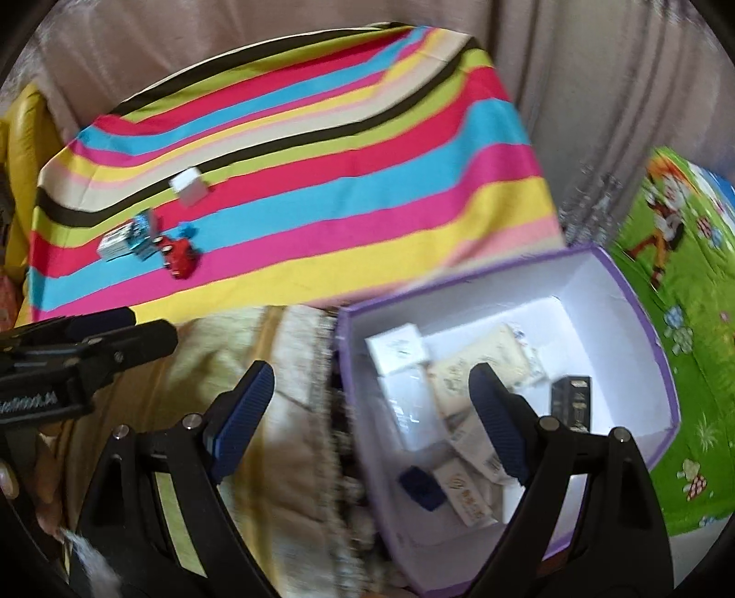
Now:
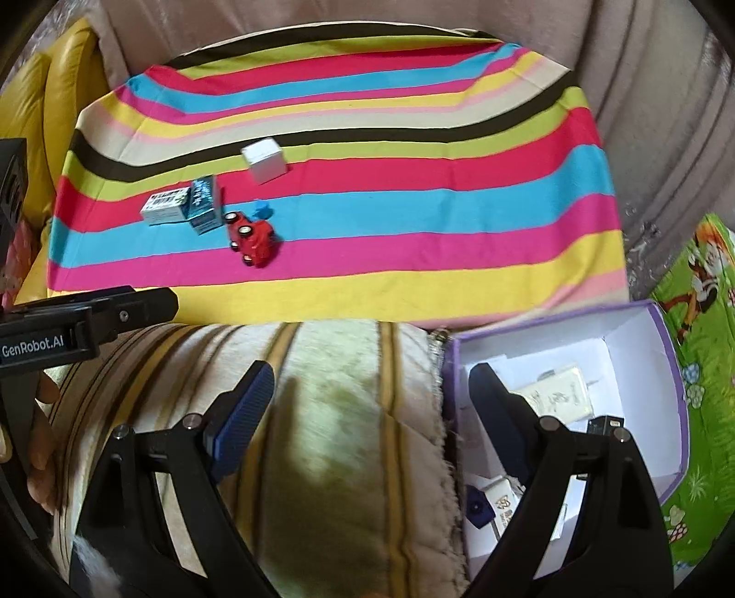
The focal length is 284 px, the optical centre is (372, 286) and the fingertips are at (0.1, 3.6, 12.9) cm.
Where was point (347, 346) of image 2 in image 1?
[230, 326]
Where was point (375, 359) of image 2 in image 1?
[250, 334]
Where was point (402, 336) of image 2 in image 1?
[288, 315]
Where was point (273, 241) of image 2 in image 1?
[192, 254]
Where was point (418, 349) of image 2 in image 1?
[303, 325]
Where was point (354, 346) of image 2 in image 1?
[235, 325]
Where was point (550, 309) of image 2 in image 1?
[452, 268]
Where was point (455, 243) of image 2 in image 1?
[351, 224]
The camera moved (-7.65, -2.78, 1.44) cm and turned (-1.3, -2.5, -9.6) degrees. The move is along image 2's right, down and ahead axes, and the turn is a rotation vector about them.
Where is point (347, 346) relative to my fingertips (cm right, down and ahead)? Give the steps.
In image 1: (230, 326)
Lens distortion: too large to triangulate
Depth ≈ 16.4 cm
Right of the camera = (x - centre x) × depth / focal length = (347 - 372) × 16.4 / 284 = -1.4 cm
Down from the camera = (y - centre y) × depth / focal length = (346 - 286) × 16.4 / 284 = 3.5 cm
Offset = (right, down, depth) - fingertips = (-1.4, 3.5, 16.4) - (0.1, 3.6, 12.9) = (-1.5, -0.1, 3.5) cm
Would closing now pinch that exact spot? no
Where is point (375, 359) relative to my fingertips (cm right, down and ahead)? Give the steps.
In image 1: (250, 334)
Lens distortion: too large to triangulate
Depth ≈ 16.0 cm
Right of the camera = (x - centre x) × depth / focal length = (375 - 372) × 16.0 / 284 = 0.2 cm
Down from the camera = (y - centre y) × depth / focal length = (359 - 286) × 16.0 / 284 = 4.1 cm
Offset = (right, down, depth) - fingertips = (0.2, 4.1, 16.0) - (0.1, 3.6, 12.9) = (0.1, 0.5, 3.1) cm
Would closing now pinch that exact spot? no
